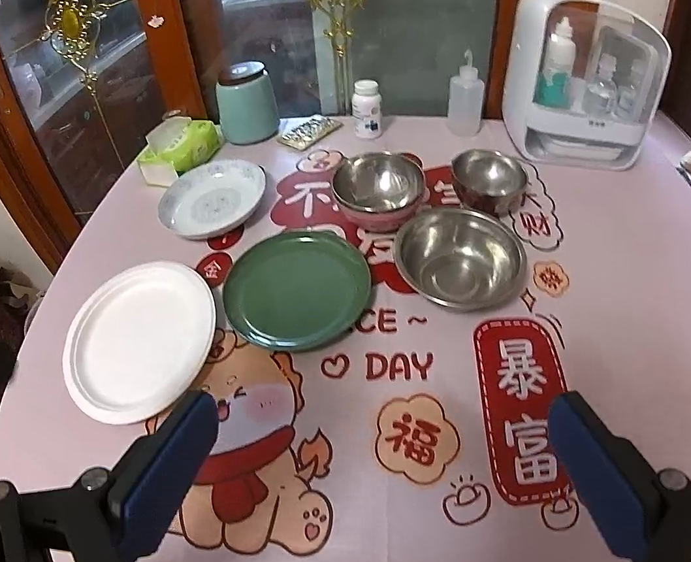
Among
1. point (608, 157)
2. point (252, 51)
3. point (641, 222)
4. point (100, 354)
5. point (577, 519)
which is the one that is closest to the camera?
point (577, 519)

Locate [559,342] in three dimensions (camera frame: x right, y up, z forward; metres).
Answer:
(0.242, -0.071, 0.404)

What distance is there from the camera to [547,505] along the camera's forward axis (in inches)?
11.65

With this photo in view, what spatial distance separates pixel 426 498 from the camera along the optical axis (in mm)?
319

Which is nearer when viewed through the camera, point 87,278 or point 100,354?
point 100,354

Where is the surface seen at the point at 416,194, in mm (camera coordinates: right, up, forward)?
(90, 111, 497)

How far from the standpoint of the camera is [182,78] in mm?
708

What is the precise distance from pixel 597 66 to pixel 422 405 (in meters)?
0.596

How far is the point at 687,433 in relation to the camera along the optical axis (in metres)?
0.304

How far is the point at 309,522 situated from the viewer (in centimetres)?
31.4

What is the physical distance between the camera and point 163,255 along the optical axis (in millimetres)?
544

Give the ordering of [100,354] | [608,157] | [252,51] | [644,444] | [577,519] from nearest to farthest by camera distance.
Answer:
[577,519] < [644,444] < [100,354] < [608,157] < [252,51]

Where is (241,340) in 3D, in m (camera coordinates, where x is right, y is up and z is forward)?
(-0.119, -0.067, 0.445)

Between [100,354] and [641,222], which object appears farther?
[641,222]

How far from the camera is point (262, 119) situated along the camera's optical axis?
68.6 centimetres

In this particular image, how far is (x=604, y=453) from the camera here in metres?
0.073

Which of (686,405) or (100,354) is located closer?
(686,405)

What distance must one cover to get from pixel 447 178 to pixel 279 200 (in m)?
0.265

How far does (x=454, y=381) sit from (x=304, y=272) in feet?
0.721

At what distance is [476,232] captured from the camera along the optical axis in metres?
0.473

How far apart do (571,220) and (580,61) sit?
273 millimetres

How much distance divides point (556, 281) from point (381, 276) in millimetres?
226

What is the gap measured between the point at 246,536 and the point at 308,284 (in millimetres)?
291
